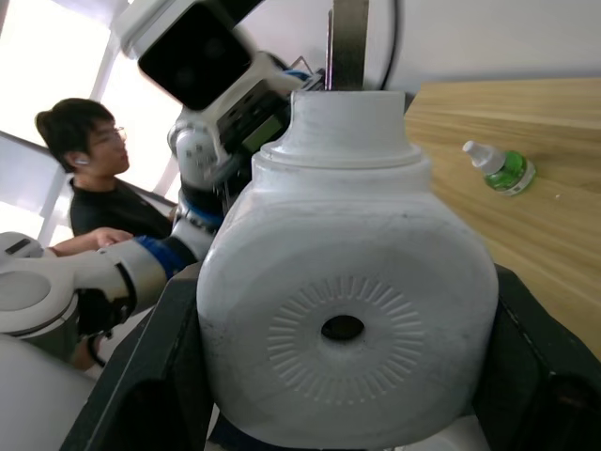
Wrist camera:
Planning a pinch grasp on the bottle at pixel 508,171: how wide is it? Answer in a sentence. To fit around the bottle at pixel 508,171, the fingers should spread 0.036 metres.
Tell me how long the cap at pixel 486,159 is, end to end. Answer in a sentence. Measured end to end, the cap at pixel 486,159 is approximately 0.046 metres.
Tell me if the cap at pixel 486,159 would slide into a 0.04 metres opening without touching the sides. yep
